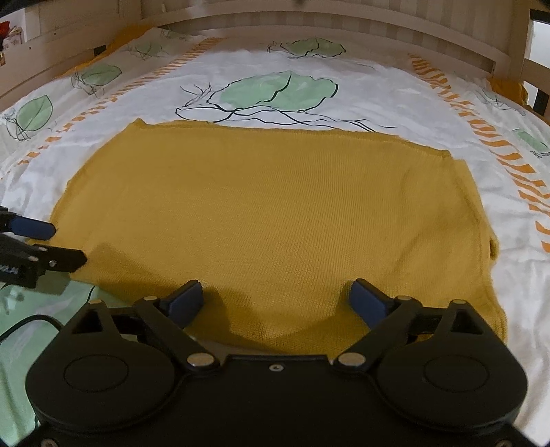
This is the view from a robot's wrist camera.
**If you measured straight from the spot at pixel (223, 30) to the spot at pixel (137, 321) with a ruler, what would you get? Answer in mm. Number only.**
1215

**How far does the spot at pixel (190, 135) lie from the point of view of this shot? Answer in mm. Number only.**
272

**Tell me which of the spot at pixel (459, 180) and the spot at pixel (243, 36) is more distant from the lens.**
spot at pixel (243, 36)

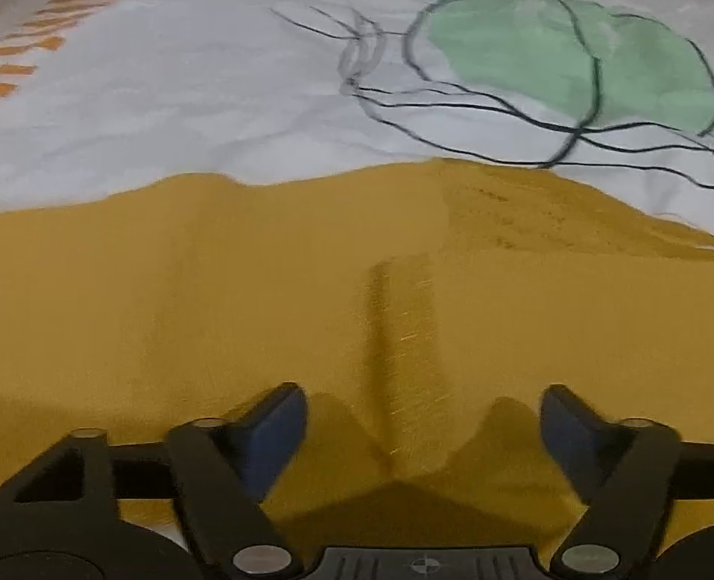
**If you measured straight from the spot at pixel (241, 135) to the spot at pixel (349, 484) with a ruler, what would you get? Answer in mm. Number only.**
176

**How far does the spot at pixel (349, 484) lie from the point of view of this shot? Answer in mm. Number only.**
134

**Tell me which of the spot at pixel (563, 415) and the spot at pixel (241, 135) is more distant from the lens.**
spot at pixel (241, 135)

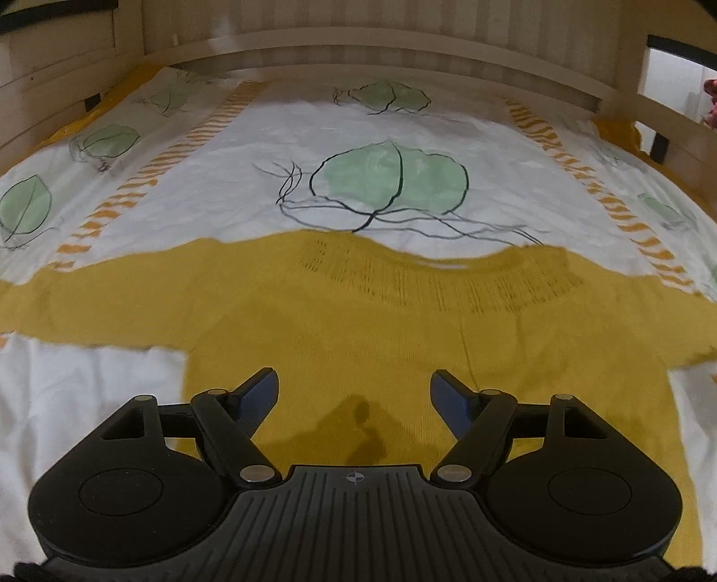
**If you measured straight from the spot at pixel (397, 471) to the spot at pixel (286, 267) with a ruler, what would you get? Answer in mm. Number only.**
245

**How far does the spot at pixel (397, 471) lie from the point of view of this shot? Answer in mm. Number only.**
63

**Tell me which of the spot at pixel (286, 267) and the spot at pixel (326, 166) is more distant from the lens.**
spot at pixel (326, 166)

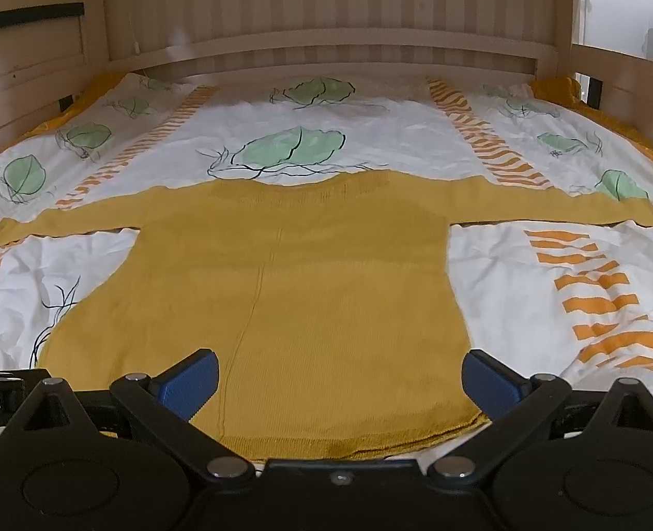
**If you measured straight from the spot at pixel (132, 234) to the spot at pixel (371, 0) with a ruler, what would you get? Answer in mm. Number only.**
1196

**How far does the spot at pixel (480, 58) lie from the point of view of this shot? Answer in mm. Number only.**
1197

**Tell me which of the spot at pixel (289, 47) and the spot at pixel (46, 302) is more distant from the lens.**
spot at pixel (289, 47)

